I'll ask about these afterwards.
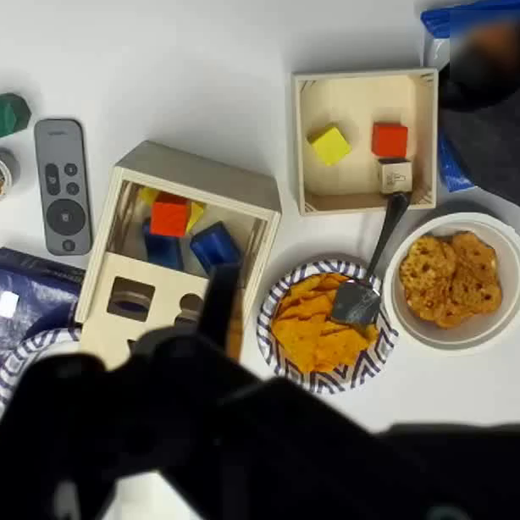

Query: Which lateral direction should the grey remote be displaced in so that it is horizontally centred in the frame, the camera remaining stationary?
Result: Right
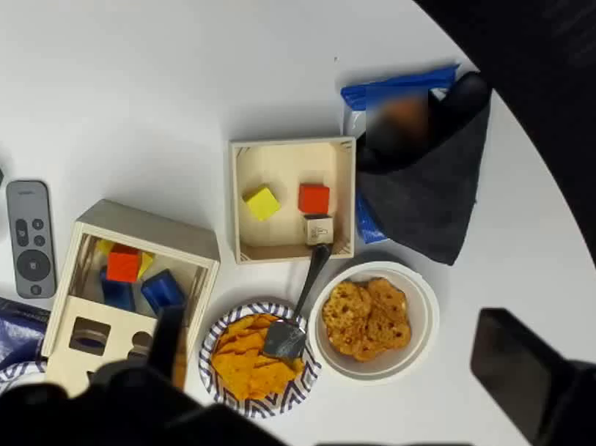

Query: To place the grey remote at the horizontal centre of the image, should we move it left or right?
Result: Right
